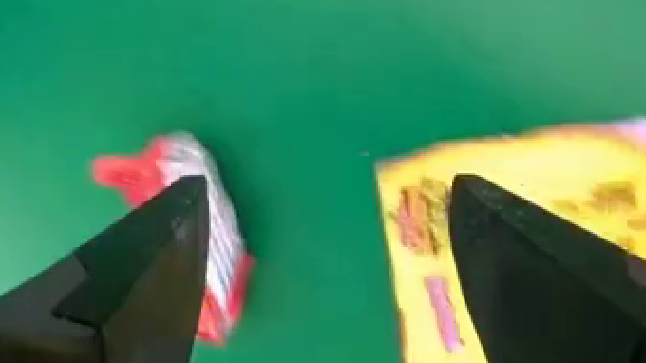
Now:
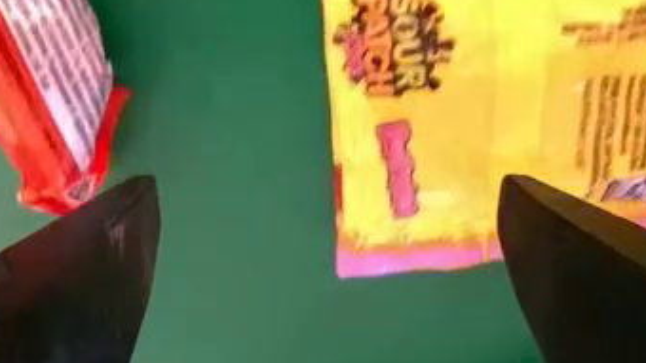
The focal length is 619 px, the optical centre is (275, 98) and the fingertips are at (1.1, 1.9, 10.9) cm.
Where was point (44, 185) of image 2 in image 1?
[199, 321]
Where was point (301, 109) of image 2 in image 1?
[371, 269]
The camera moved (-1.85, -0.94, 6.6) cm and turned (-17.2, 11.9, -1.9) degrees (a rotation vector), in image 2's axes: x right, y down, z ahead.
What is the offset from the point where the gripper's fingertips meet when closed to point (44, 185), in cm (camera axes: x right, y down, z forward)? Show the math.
Same point in image 1: (199, 321)
Lens distortion: small
With the camera's turn undone = (199, 321) rotated by (17.2, -11.9, 1.9) degrees = (67, 127)
Shift in y = 127 - 185 = -58 px
Pixels from centre = 127 - 98 = 29 px
Depth = (focal length * move down - pixels from centre * move ahead) / shift = (619 * (-0.94) - 29 * 6.6) / (-58) = (-581.86 - 191.4) / (-58) = -773.26 / (-58) = 13.3 cm
Right of the camera = (x - centre x) * depth / focal length = (44 - 275) * 13.3 / 619 = -5.0 cm
Down from the camera = (y - centre y) * depth / focal length = (185 - 98) * 13.3 / 619 = 1.9 cm
From the fingertips = (right, down, depth) - fingertips = (-5.0, 1.9, 13.3) - (1.1, 1.9, 10.9) = (-6.1, 0.0, 2.4) cm
Would the fingertips close on that exact spot? no
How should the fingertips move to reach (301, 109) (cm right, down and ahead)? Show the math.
Same point in image 1: (371, 269)
Lens distortion: small
With the camera's turn undone = (371, 269) rotated by (17.2, -11.9, 1.9) degrees = (237, 79)
Shift in x = 237 - 301 = -64 px
Pixels from centre = 237 - 275 = -38 px
Depth = (focal length * move right - pixels from centre * move ahead) / shift = (619 * (-1.85) - (-38) * 6.6) / (-64) = (-1145.15 - (-250.8)) / (-64) = -894.35 / (-64) = 14.0 cm
Right of the camera = (x - centre x) * depth / focal length = (301 - 275) * 14.0 / 619 = 0.6 cm
Down from the camera = (y - centre y) * depth / focal length = (109 - 98) * 14.0 / 619 = 0.2 cm
From the fingertips = (right, down, depth) - fingertips = (0.6, 0.2, 14.0) - (1.1, 1.9, 10.9) = (-0.5, -1.7, 3.1) cm
Would the fingertips close on that exact spot? no
